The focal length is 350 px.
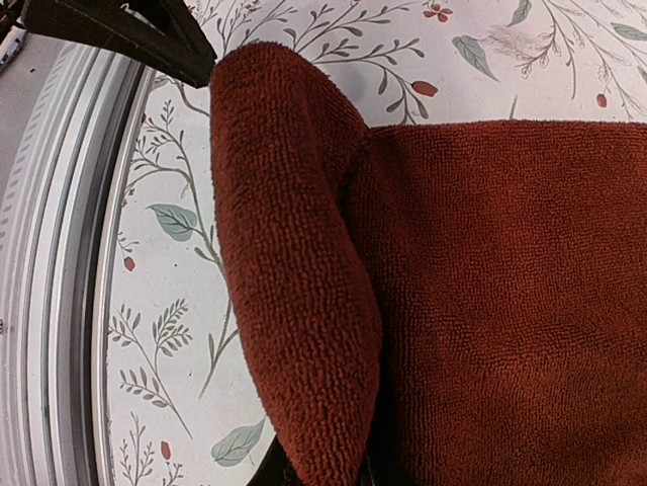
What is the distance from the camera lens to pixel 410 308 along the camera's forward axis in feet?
0.322

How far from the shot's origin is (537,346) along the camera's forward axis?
8.6 centimetres

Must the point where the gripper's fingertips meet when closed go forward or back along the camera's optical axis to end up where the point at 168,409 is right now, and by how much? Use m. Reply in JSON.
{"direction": "forward", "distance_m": 0.030}

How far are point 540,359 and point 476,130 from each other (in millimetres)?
79

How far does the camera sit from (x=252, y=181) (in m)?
0.073

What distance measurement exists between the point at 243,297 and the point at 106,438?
155 millimetres

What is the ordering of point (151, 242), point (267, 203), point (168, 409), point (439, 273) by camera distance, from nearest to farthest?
point (267, 203) → point (439, 273) → point (168, 409) → point (151, 242)

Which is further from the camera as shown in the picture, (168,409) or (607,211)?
(168,409)

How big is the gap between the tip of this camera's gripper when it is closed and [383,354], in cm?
2.5

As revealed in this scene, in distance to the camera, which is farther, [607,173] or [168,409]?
[168,409]

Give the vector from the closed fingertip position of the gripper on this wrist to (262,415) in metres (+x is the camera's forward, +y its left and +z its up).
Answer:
(0.021, 0.024, -0.012)

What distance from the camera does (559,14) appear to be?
126 millimetres

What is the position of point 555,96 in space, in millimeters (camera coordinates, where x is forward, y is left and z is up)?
(117, -100, 62)

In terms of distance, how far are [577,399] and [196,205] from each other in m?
0.163

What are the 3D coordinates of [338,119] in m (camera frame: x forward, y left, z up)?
(0.100, -0.004, 0.037)

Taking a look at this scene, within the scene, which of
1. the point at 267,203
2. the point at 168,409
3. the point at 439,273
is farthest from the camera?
the point at 168,409

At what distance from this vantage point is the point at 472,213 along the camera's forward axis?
10.2 centimetres

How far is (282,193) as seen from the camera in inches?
2.84

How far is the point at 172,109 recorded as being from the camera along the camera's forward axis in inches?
6.57

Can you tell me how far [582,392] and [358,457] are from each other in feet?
0.242

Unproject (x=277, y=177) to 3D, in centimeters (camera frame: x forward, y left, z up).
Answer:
(7.3, 1.0, 1.4)

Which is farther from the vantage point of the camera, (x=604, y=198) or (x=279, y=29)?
(x=279, y=29)

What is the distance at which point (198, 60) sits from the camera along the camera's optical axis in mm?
104

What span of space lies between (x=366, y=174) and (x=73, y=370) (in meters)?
0.194

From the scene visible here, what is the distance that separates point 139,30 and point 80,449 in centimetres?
21.8

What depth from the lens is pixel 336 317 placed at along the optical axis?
0.217ft

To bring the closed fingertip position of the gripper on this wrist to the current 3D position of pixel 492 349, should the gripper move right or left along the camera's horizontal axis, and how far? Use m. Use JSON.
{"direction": "right", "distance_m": 0.048}
